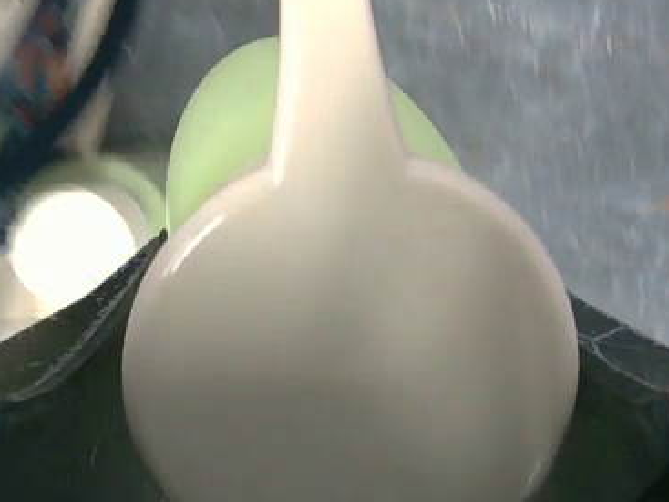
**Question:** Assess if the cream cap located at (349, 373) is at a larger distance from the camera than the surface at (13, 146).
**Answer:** no

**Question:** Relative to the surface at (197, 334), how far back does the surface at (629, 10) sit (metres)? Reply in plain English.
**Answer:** The extra depth of the surface at (629, 10) over the surface at (197, 334) is 0.343 m.

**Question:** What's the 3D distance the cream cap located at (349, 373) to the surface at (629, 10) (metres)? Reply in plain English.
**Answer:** The surface at (629, 10) lies at a distance from the cream cap located at (349, 373) of about 0.420 m.

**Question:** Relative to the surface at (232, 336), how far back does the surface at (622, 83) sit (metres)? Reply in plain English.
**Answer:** The additional distance from the camera to the surface at (622, 83), beyond the surface at (232, 336), is 0.351 m.

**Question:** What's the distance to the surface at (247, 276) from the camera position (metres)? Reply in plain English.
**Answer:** The depth of the surface at (247, 276) is 0.083 m.

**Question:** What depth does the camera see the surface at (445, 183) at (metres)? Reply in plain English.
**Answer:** The surface at (445, 183) sits 0.085 m from the camera.

